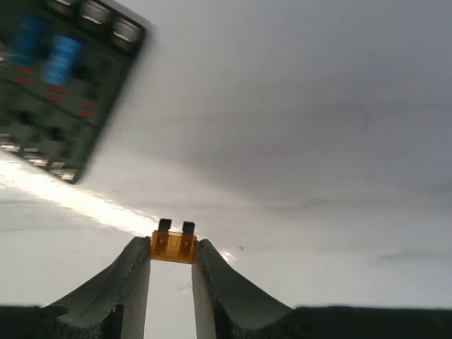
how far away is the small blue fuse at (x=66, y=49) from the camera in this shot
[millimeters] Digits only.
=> 141
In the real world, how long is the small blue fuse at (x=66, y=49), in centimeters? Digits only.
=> 1.9
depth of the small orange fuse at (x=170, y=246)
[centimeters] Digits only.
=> 14.5
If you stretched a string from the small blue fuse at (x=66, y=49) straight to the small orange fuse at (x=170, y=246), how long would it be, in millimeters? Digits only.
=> 88
